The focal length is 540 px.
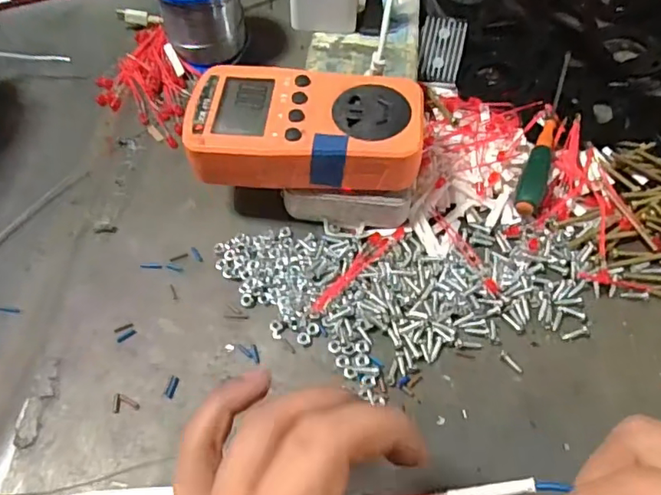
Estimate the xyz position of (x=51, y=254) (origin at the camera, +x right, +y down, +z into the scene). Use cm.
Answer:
(-16.6, 0.4, 32.0)

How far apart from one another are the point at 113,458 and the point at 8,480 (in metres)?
0.045

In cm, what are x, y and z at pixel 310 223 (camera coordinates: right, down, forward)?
(-1.2, -1.5, 32.6)

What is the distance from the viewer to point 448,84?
0.387m

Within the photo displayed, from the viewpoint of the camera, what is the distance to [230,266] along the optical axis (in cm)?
31.2

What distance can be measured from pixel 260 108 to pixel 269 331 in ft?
0.403

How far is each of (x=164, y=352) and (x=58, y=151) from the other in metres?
0.171

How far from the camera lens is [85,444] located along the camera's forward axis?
26.0 centimetres

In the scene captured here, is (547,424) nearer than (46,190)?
Yes

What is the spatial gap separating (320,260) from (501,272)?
0.340 feet

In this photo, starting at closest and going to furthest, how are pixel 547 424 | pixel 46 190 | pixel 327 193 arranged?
pixel 547 424 → pixel 327 193 → pixel 46 190

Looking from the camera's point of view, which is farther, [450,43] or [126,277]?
[450,43]

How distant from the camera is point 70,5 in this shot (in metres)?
0.433

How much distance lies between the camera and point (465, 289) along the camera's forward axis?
30.0 centimetres

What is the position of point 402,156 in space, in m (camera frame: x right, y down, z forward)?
(0.037, -0.047, 0.275)

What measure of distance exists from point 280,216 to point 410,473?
0.162 meters

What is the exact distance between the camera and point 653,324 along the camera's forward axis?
29.8cm

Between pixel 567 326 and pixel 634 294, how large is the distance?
0.047 meters

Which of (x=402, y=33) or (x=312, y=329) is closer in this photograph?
(x=312, y=329)

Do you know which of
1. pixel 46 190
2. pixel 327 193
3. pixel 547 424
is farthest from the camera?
pixel 46 190

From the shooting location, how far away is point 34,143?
36.5cm

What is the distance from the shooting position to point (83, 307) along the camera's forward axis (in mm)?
301

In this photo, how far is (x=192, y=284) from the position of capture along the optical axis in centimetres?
30.8
